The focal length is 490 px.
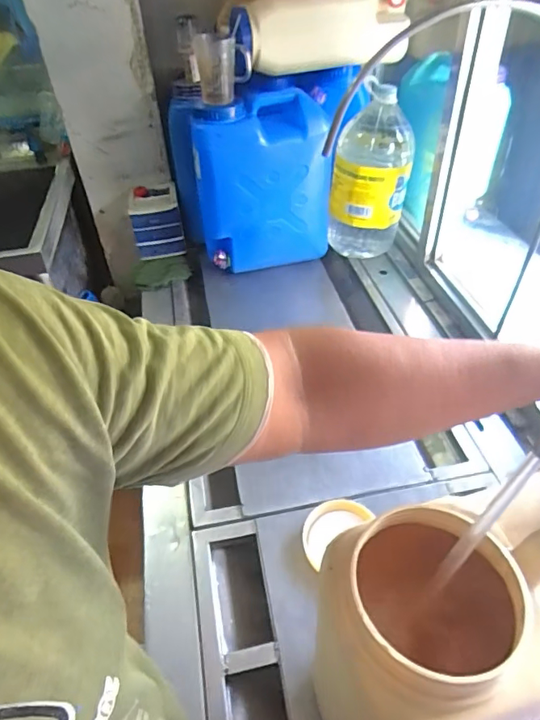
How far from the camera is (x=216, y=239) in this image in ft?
4.077

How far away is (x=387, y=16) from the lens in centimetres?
115.0

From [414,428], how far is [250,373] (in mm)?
146

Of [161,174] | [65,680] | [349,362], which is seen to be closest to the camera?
[65,680]

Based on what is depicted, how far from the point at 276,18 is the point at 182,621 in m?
1.166

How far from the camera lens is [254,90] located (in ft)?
3.535

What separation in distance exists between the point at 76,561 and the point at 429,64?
1.457 metres

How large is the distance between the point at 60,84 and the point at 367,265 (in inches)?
35.09

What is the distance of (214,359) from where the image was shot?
0.290 m

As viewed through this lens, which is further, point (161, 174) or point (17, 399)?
point (161, 174)

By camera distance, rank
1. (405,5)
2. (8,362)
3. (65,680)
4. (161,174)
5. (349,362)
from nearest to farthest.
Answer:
1. (8,362)
2. (65,680)
3. (349,362)
4. (405,5)
5. (161,174)

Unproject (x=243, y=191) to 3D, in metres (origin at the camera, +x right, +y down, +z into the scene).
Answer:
(-0.063, -0.399, 1.134)

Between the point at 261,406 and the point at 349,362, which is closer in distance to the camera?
the point at 261,406

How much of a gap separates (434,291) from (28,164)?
1.186 metres

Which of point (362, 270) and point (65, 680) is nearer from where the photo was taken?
point (65, 680)

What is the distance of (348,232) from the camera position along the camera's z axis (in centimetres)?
138.1

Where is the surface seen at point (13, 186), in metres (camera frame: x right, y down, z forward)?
(-0.730, -0.496, 1.350)

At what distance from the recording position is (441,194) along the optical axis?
3.875 ft

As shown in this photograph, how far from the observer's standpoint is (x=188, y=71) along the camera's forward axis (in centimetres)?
115.8

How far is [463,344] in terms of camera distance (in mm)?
376

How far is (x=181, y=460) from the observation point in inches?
11.08

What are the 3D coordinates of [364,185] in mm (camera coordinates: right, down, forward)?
(230, -428, 1177)

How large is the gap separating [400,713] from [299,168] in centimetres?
104.3
